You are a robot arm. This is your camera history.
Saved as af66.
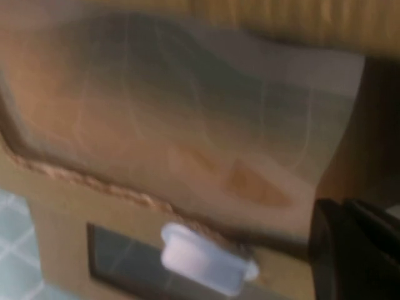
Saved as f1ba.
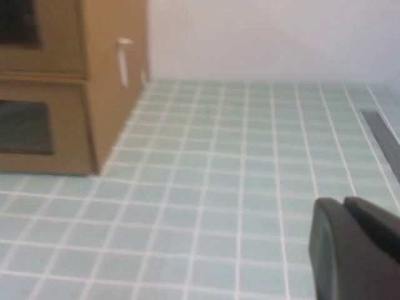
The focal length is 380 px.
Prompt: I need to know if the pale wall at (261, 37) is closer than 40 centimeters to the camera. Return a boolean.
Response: false

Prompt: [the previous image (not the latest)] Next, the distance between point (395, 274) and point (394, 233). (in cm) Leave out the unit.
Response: 1.6

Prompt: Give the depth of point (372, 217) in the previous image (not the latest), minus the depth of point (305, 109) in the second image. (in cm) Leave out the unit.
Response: -59.5

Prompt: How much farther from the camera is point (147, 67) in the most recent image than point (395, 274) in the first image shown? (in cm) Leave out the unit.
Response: 70.4

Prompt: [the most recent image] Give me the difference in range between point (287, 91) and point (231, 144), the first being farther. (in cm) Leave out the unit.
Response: 17.0

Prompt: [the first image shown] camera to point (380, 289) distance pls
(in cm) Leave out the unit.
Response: 7.2

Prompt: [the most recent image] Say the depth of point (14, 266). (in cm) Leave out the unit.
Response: 38.8

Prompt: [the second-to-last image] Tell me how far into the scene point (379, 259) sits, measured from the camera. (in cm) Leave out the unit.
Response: 8.3

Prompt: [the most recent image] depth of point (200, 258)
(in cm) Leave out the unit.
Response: 40.1

